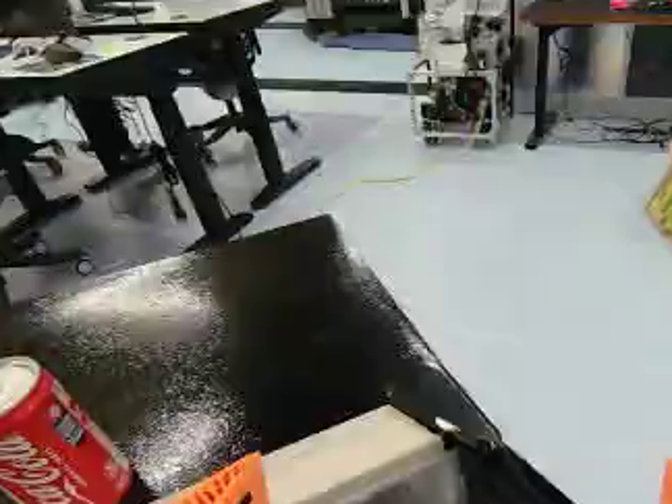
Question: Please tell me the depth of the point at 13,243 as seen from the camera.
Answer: Approx. 2.6 meters.

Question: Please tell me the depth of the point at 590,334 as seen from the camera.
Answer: Approx. 1.5 meters.

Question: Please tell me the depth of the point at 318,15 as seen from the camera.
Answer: Approx. 6.2 meters.

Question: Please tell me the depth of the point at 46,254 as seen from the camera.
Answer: Approx. 2.5 meters.

